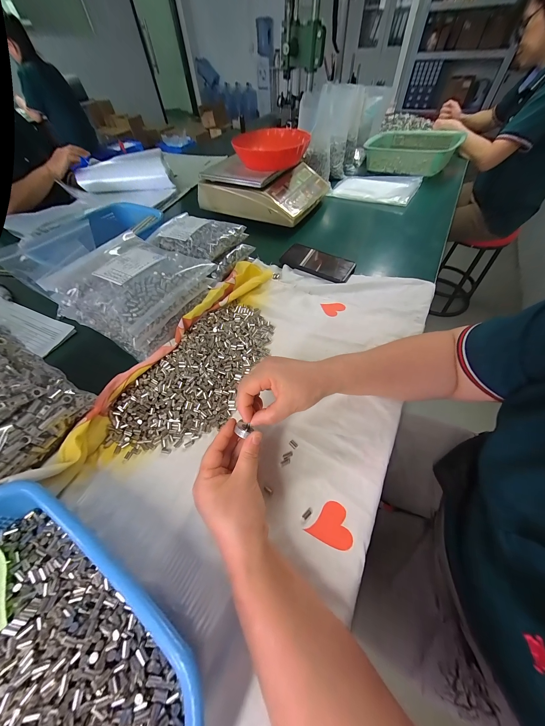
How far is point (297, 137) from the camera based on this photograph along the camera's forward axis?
2.072 ft

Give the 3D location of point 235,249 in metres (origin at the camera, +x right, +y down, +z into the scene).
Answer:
(-0.080, -0.243, 0.500)

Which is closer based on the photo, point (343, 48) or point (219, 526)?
point (219, 526)

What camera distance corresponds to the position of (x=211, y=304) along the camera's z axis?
43.6cm

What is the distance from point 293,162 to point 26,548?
2.901 ft

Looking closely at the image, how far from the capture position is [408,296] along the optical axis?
0.47 m

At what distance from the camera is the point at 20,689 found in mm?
175

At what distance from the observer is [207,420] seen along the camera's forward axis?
33.4 centimetres

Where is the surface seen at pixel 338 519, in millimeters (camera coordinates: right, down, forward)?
(74, 174, 259)

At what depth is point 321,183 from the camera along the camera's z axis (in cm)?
72.3

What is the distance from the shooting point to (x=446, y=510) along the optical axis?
356 mm

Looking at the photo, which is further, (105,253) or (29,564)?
(105,253)

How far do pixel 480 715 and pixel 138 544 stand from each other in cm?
42.6

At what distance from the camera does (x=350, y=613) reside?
217 millimetres

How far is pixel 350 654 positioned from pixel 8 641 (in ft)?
0.91

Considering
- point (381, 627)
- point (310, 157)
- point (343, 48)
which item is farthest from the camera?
point (343, 48)

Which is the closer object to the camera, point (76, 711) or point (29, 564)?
point (76, 711)

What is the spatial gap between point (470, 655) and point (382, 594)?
9.5cm

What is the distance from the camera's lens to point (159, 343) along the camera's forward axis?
395mm

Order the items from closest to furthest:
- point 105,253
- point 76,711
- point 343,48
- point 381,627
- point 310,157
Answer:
point 76,711 → point 381,627 → point 105,253 → point 310,157 → point 343,48

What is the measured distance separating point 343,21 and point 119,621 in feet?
6.55

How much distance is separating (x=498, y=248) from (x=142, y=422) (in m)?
1.65

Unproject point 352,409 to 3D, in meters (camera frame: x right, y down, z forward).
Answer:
(0.115, 0.066, 0.334)
